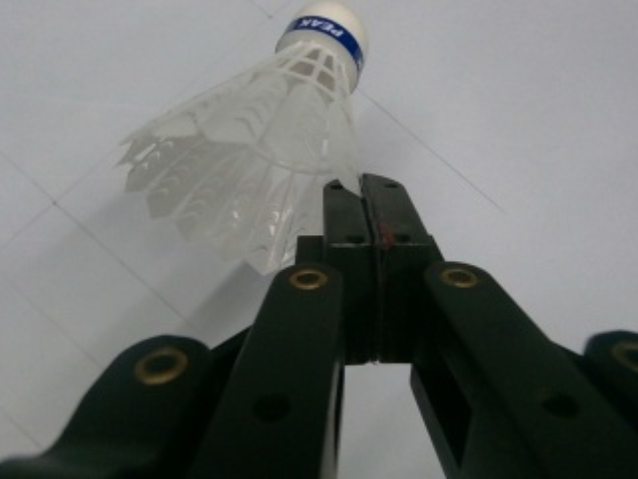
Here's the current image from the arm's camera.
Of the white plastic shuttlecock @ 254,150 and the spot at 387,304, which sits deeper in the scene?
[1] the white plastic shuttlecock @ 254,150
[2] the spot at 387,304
[1] the white plastic shuttlecock @ 254,150
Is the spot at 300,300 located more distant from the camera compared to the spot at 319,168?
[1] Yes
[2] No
[2] No
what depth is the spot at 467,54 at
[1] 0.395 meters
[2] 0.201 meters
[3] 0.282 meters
[2] 0.201 meters
